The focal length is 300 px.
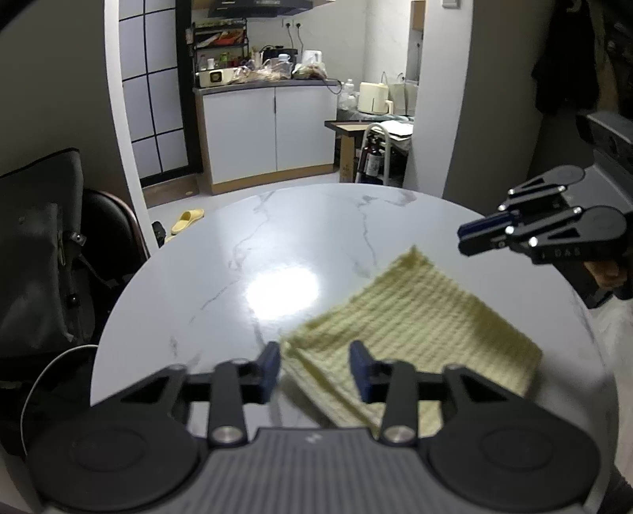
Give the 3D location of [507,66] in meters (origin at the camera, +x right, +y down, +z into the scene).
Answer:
(0.875, -0.957, 0.831)

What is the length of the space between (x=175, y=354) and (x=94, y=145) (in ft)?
1.96

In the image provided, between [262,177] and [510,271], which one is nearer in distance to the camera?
[510,271]

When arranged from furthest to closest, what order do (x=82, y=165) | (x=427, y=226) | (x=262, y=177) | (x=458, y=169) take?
1. (x=262, y=177)
2. (x=458, y=169)
3. (x=82, y=165)
4. (x=427, y=226)

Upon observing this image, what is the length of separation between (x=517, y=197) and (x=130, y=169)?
850mm

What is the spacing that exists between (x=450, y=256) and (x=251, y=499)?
35.5cm

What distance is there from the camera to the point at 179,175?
2.20 m

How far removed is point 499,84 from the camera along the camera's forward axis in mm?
883

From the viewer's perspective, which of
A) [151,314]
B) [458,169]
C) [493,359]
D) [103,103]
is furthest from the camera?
[458,169]

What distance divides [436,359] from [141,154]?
251.9cm

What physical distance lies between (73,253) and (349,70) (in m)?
2.66

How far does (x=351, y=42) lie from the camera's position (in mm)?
1992

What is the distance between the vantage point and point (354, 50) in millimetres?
2053

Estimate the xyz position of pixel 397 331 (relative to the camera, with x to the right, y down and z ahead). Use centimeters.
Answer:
(6.8, 4.3, 22.9)

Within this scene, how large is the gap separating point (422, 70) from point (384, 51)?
4.685 feet

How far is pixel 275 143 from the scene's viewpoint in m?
1.92

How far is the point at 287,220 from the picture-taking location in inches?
15.00

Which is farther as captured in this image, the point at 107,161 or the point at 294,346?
the point at 107,161

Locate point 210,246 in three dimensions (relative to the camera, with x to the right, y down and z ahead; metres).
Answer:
(-0.125, -0.038, 0.335)

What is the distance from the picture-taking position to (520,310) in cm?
26.6

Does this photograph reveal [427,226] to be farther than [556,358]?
Yes

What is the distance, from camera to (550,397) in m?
0.18

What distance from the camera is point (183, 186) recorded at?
82.36 inches
